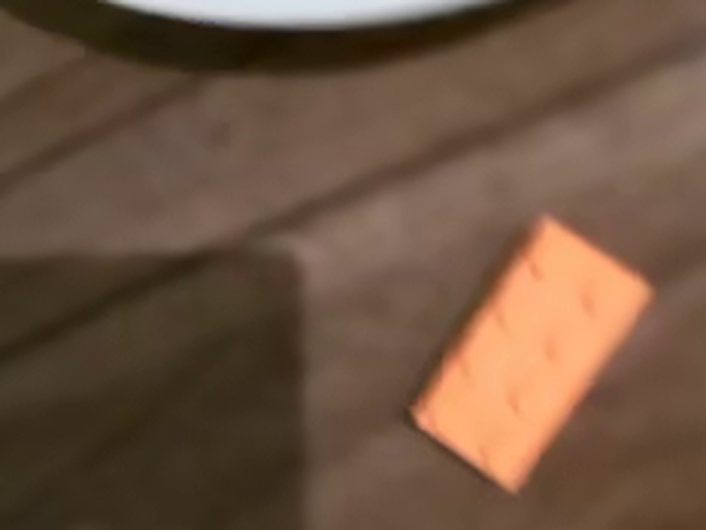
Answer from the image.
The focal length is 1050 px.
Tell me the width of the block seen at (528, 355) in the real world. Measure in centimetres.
1.9
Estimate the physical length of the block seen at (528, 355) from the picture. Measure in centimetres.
3.4
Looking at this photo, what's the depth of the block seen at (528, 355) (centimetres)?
14.6
